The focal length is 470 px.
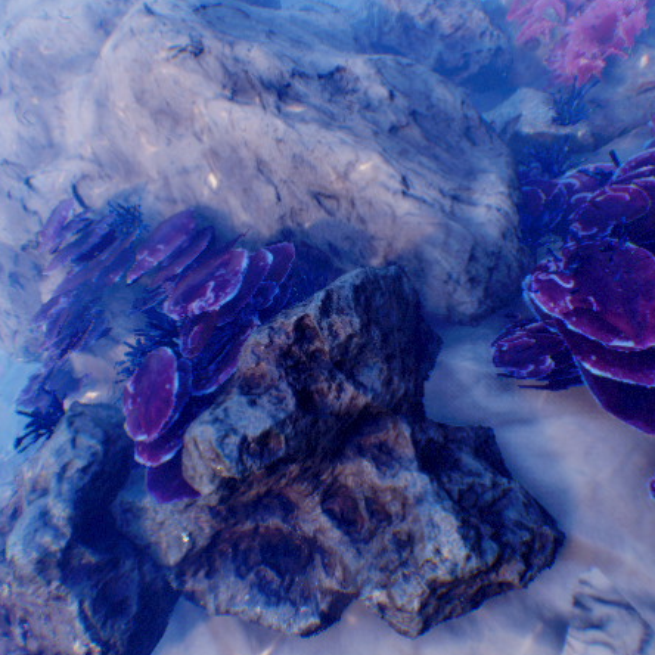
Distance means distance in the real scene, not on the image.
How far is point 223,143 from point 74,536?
4.20 meters

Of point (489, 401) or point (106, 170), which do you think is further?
point (106, 170)

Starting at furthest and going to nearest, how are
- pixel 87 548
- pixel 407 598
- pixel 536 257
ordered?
pixel 536 257 > pixel 87 548 > pixel 407 598

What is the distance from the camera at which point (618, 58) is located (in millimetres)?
6146

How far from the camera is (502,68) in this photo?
7.70 meters

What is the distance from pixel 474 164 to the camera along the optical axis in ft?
17.7

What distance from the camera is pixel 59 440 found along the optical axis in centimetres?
438

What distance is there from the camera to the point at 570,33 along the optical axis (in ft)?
21.4

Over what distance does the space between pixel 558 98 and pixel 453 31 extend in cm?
258

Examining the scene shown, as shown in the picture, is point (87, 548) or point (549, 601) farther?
point (87, 548)

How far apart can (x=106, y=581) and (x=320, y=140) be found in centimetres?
467

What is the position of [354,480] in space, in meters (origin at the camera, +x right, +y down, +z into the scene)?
(0.20, 1.18, 3.73)

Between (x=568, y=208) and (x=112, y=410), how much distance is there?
551cm

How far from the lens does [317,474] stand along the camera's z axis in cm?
376

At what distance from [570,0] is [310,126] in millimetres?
5181

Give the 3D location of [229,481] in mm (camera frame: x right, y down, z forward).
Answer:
(-722, 1118, 3452)

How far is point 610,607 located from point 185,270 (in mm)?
4839

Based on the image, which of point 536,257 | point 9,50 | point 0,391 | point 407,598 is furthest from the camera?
point 0,391

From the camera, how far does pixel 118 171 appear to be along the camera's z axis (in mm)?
6476

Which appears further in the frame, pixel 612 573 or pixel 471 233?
pixel 471 233

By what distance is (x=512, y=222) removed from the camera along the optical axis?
15.9 ft

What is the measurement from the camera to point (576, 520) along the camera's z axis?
138 inches

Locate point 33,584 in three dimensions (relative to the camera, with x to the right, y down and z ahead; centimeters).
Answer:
(-255, 222, 406)
